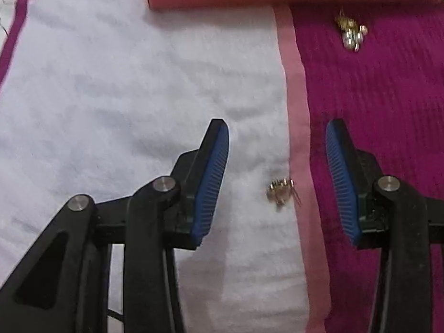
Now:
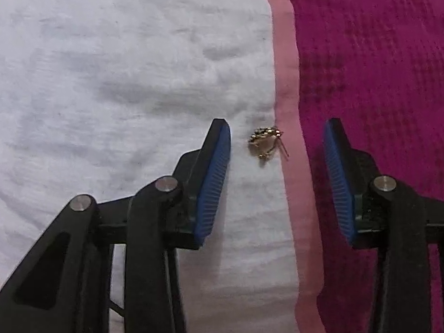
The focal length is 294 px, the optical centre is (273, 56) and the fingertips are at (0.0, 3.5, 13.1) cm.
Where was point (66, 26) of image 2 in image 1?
[97, 85]
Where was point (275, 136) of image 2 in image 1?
[290, 186]
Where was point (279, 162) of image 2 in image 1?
[293, 207]
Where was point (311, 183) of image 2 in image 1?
[320, 224]
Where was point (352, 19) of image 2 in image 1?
[358, 77]
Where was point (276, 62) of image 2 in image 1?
[290, 120]
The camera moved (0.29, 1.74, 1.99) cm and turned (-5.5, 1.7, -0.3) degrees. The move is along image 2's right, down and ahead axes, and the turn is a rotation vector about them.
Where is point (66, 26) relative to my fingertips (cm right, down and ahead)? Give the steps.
Same point in image 1: (97, 85)
Lens distortion: too large to triangulate
Depth ≈ 12.6 cm
Right of the camera ≈ -10.9 cm
Down from the camera ≈ -1.5 cm
From the fingertips = (right, down, depth) - fingertips = (-10.9, -1.5, 12.6) - (0.0, 3.5, 13.1) = (-10.9, -5.0, -0.5) cm
Would the fingertips close on that exact spot? no
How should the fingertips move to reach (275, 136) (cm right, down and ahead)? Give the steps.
Same point in image 1: (290, 186)
Lens distortion: too large to triangulate
Depth ≈ 12.8 cm
Right of the camera = (x - centre x) * depth / focal length = (275 - 273) * 12.8 / 294 = 0.1 cm
Down from the camera = (y - centre y) * depth / focal length = (136 - 56) * 12.8 / 294 = 3.5 cm
From the fingertips = (right, down, depth) - fingertips = (0.1, 3.5, 12.8) - (0.0, 3.5, 13.1) = (0.1, 0.0, -0.3) cm
Would the fingertips close on that exact spot? yes
